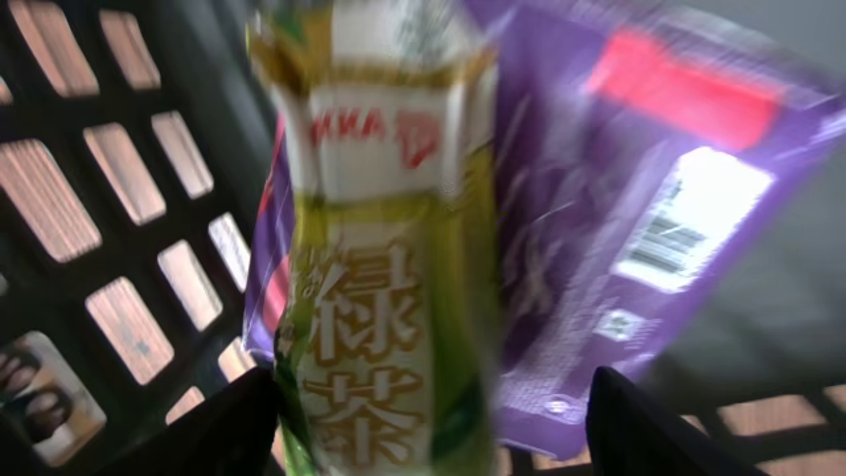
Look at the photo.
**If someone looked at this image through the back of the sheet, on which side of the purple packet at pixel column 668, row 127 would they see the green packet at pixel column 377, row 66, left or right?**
Right

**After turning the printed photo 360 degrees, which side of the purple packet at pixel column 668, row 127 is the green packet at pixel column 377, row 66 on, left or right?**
Left

